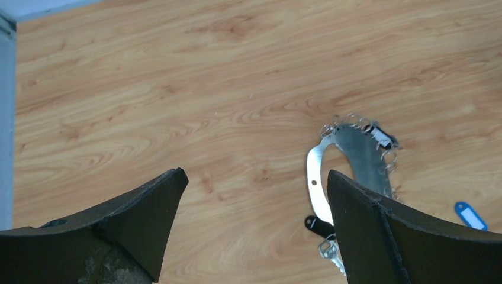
- If a push sent the silver key seen at (328, 248) sliding away from the blue-tagged key seen at (464, 210), which direction would it head from the camera's viewpoint, left or right?
= left
- Camera's-eye view: which sideways move, right or left, would risk hitting the blue-tagged key seen at (464, 210)?
= right
